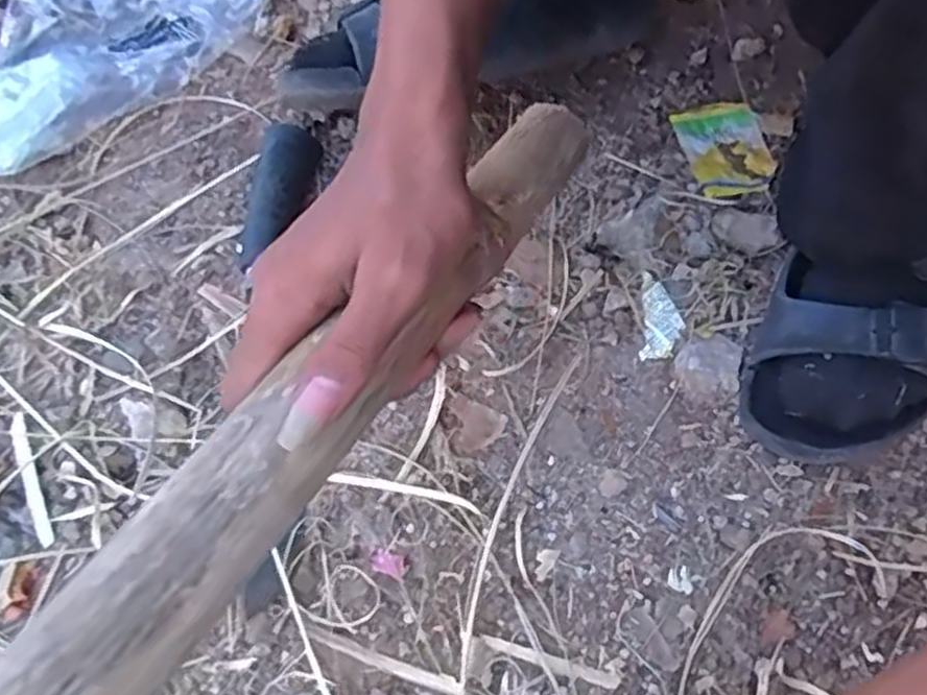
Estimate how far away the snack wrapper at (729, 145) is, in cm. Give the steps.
Edges: (708, 104), (743, 195)
Actual size: about 6.6 cm
Size in the image = sqrt((743 - 708)^2 + (195 - 104)^2) = 97 px
Focal length: about 770 px
Distance from the camera = focal length * actual size / size in the image = 770 * 6.6 / 97 = 52.4 cm
